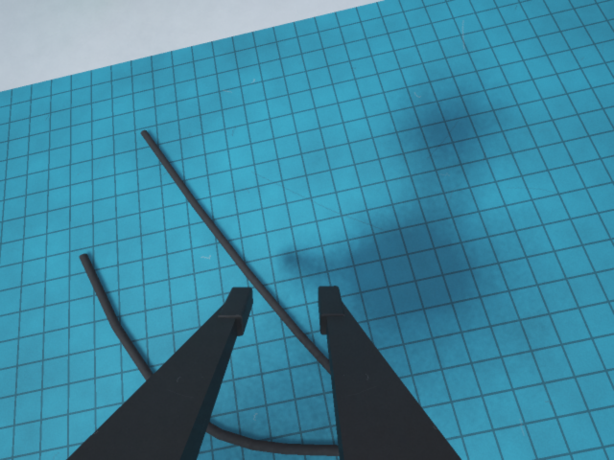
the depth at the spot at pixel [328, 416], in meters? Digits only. 0.182
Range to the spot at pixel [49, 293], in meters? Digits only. 0.216
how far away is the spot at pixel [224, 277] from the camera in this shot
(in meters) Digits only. 0.209
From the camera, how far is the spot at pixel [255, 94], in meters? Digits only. 0.245
